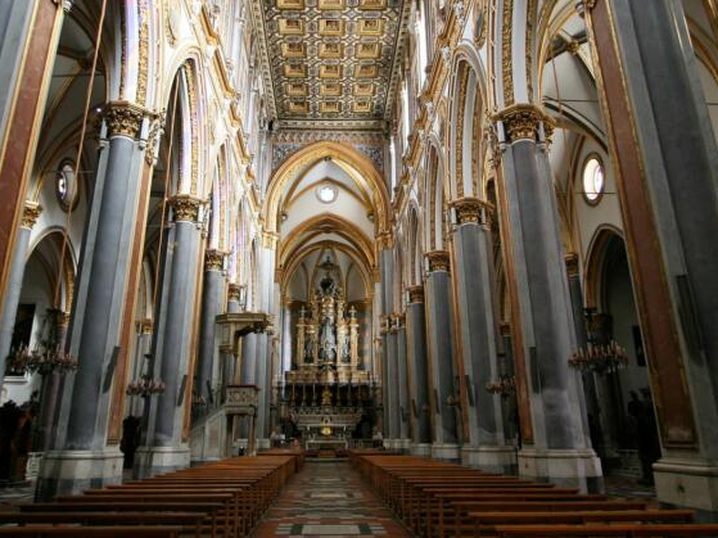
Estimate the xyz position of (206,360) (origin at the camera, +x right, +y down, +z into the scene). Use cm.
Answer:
(-384, 222, 1514)

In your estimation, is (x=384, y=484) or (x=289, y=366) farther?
(x=289, y=366)

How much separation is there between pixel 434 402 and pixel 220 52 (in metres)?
10.5

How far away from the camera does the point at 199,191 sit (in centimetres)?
1318

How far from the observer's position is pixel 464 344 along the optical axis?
1273 cm

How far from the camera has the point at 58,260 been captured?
20.8m

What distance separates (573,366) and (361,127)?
2041 centimetres

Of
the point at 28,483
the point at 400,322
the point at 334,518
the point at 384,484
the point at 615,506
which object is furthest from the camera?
the point at 400,322

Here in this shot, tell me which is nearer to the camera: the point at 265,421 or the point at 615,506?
the point at 615,506

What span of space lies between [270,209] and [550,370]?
1857 centimetres

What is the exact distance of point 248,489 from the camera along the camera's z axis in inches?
254

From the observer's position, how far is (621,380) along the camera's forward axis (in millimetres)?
19122

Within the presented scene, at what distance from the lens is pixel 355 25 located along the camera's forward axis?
847 inches

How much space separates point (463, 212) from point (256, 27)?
11.9m

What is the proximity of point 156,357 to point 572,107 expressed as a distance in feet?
40.9

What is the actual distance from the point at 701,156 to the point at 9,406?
12736mm

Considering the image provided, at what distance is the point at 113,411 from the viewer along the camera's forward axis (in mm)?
8177

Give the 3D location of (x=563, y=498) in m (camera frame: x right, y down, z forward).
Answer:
(1.65, 1.83, 5.12)

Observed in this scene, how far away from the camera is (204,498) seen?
499 centimetres

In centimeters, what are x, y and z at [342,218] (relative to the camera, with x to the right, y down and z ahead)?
(-88, -266, 3038)

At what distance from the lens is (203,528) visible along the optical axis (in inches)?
172

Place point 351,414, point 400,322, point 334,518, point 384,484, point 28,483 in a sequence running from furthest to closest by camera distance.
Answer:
point 351,414 > point 400,322 > point 28,483 > point 384,484 > point 334,518

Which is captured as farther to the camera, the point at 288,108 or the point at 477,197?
the point at 288,108
